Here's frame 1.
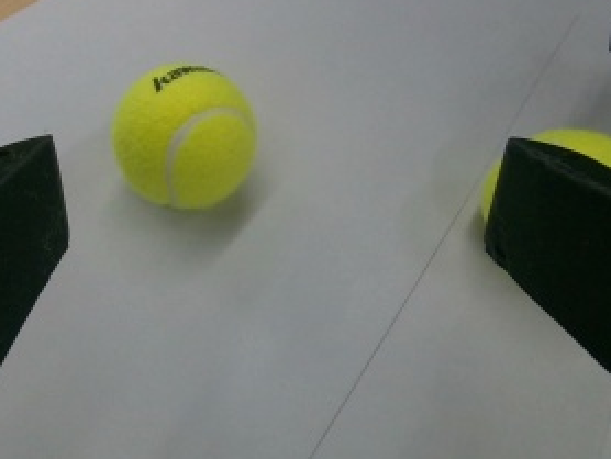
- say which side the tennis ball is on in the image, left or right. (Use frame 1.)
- left
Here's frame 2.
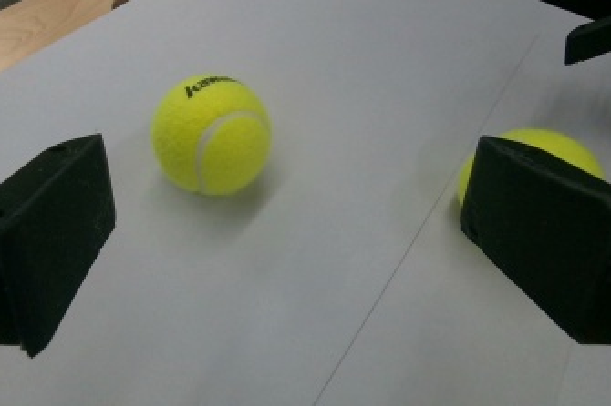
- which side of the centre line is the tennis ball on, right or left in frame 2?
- left
